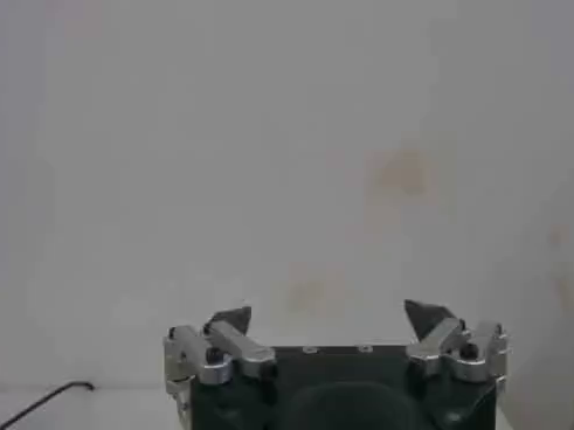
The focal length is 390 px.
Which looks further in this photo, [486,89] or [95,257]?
[95,257]

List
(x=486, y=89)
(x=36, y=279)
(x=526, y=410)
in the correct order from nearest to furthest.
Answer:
(x=486, y=89), (x=526, y=410), (x=36, y=279)

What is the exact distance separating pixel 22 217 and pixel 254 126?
0.384 m

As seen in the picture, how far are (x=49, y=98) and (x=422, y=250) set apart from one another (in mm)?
576

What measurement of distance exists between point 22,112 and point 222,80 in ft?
0.972

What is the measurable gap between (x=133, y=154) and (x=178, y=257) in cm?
16.1

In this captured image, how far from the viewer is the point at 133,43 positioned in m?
0.550

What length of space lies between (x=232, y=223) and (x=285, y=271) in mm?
105

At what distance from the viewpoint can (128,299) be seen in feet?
1.990

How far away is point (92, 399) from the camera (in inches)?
23.98

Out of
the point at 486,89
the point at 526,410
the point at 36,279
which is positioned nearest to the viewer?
the point at 486,89

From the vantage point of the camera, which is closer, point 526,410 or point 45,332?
point 526,410

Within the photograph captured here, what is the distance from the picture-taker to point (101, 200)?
58.9 cm

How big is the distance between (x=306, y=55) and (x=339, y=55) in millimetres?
44

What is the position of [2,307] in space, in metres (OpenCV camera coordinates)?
(-0.449, 0.147, 0.635)

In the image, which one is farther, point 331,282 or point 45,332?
point 45,332

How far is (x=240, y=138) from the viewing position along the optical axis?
551mm

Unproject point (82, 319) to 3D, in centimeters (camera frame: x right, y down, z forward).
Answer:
(-31.9, 16.4, 62.1)

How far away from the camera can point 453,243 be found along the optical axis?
539mm

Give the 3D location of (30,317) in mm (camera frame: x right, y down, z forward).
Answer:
(-404, 162, 631)

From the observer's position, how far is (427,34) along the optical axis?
506 mm

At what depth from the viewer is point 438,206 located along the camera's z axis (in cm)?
53.4

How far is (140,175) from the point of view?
57.5 centimetres
